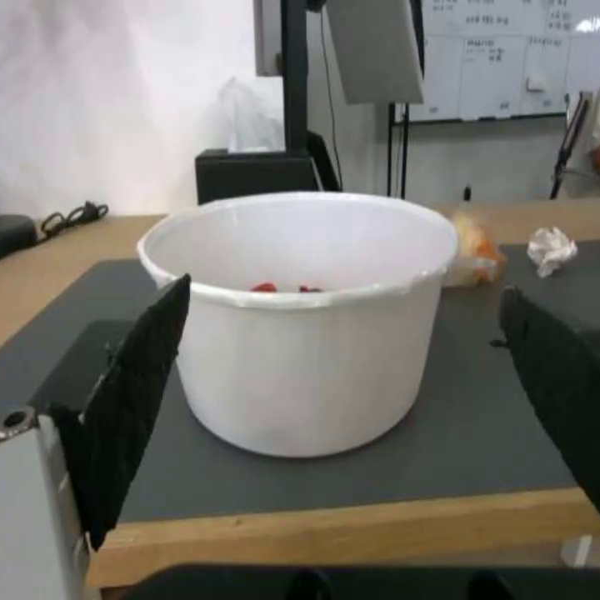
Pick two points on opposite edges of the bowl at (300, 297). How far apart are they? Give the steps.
Physical span ≈ 21.7 cm
Edge pixels: (292, 193), (314, 457)
Span in the image = sqrt((314 - 292)^2 + (457 - 193)^2) = 265 px
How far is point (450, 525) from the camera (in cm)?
22.8
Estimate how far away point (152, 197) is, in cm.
81.0
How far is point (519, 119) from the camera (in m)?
2.818
